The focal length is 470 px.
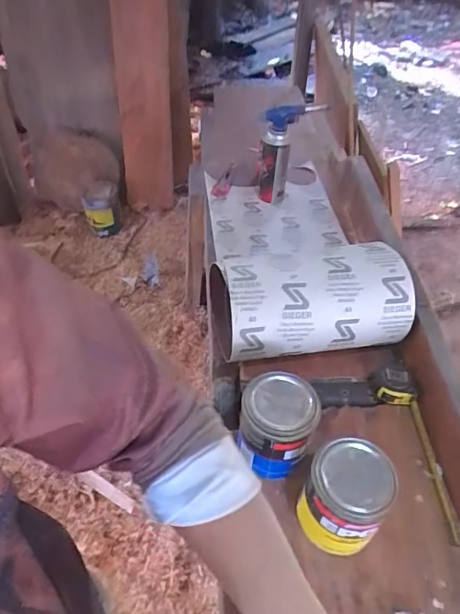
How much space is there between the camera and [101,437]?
0.337 meters

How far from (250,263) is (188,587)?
797 mm

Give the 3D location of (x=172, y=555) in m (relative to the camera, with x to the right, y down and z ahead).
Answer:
(-0.141, 0.604, 1.147)

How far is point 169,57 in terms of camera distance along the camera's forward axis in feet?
5.663

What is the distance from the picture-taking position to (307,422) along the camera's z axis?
23.57 inches

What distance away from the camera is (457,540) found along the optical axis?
640mm

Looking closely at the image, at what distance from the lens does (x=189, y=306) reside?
170.7 centimetres

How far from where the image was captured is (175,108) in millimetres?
1872

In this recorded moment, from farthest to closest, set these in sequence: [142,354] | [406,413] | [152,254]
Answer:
[152,254] → [406,413] → [142,354]

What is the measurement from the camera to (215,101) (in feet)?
6.747

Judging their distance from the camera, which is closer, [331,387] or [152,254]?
[331,387]

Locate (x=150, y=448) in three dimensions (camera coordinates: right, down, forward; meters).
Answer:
(-0.061, 0.107, 0.358)

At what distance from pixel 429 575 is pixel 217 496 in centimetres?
41.6

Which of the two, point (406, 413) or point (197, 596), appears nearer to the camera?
point (406, 413)

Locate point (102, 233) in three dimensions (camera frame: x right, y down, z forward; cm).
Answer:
(-52.1, -30.2, 192.3)

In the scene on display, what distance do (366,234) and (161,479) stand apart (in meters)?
0.861

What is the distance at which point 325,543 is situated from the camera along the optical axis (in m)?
0.599

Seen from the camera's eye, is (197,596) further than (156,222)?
No

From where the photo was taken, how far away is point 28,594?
0.898 feet

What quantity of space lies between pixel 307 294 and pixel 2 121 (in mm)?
1730

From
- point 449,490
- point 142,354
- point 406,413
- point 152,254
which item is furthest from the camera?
point 152,254

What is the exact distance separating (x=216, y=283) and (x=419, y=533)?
478mm

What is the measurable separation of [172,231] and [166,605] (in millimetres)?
1386
